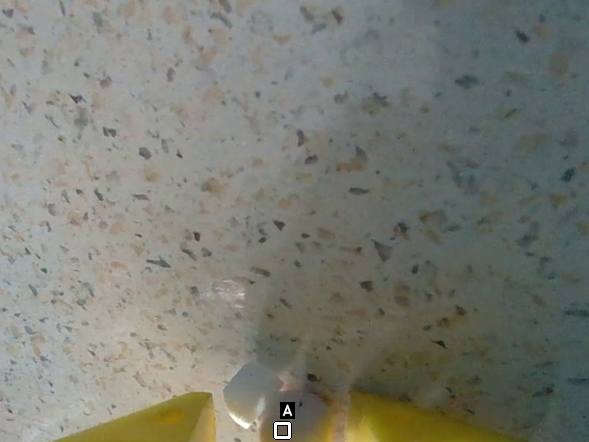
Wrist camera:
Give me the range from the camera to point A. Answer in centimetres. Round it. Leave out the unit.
9
